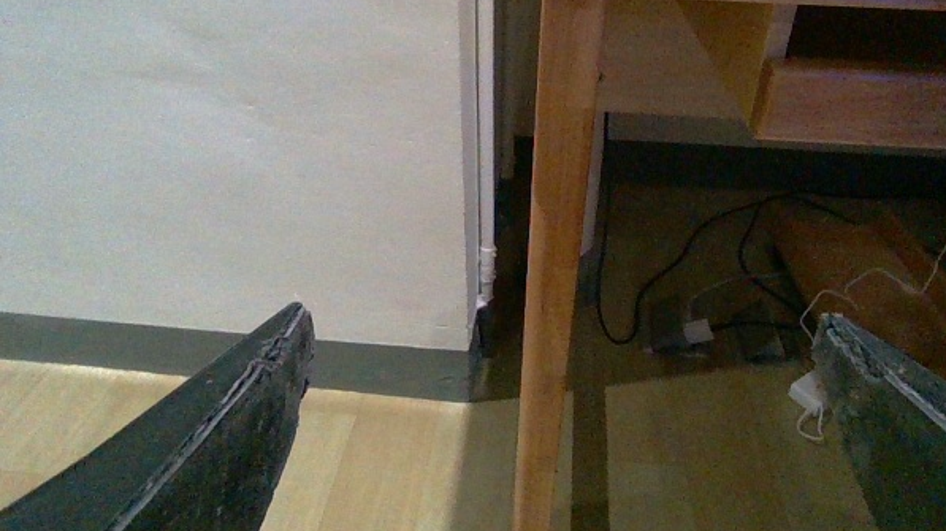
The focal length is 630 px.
The approach depth from the fingertips to the desk leg is about 30 centimetres.
Laterally, the desk leg lies away from the gripper tips by 3 centimetres to the right.
